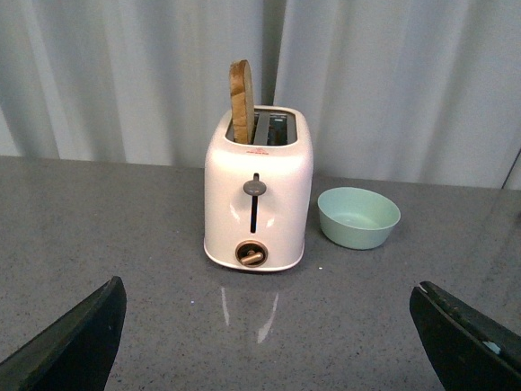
Measured from the fingertips, the white toaster at (258, 182) is 11 in away.
The fingertips would come level with the bread slice at (240, 74) after a forward move of 14 in.
